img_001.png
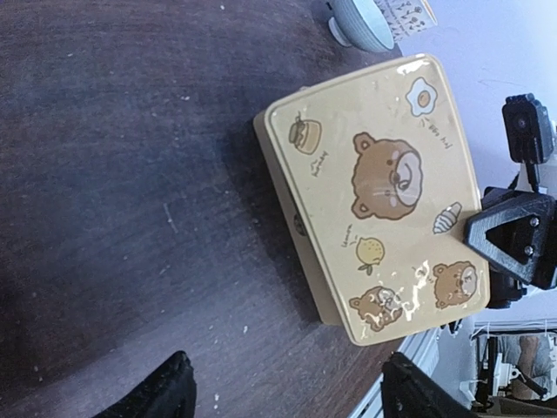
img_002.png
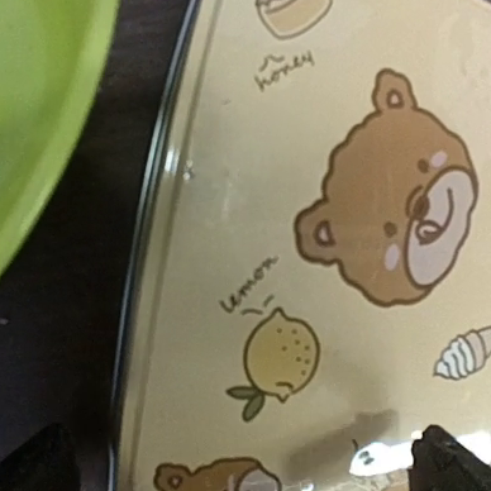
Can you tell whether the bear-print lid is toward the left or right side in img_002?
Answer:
right
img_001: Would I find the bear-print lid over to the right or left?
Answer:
right
